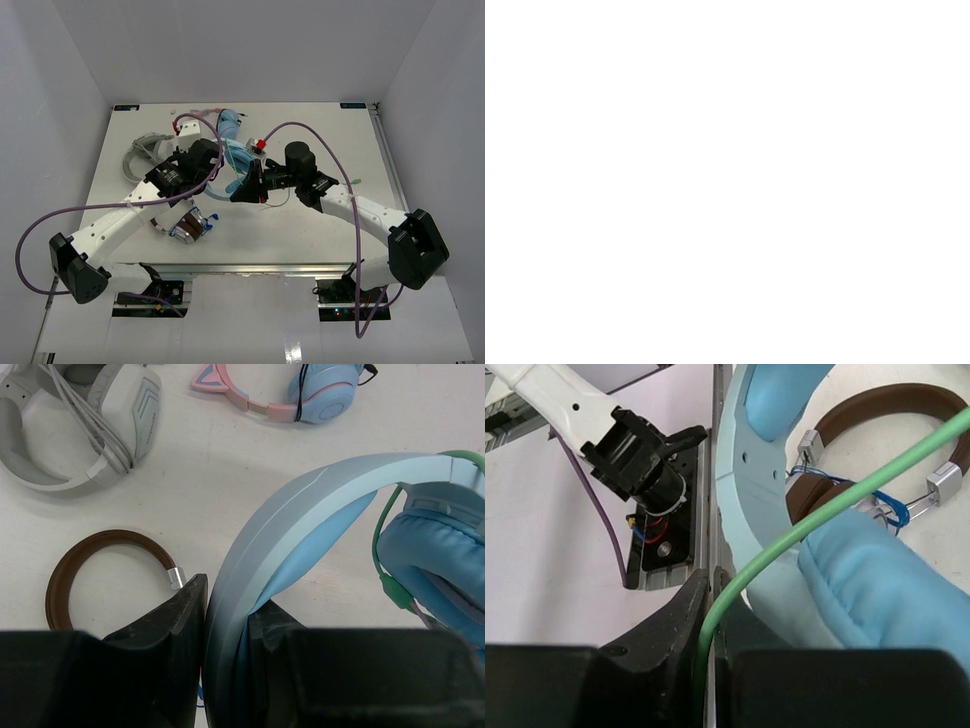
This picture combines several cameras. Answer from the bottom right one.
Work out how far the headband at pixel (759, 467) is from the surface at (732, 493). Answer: Around 0.019 metres.
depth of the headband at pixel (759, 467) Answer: Around 0.150 metres.
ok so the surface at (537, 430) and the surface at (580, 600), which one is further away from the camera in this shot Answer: The surface at (537, 430).
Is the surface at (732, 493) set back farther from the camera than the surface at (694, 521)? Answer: Nope.
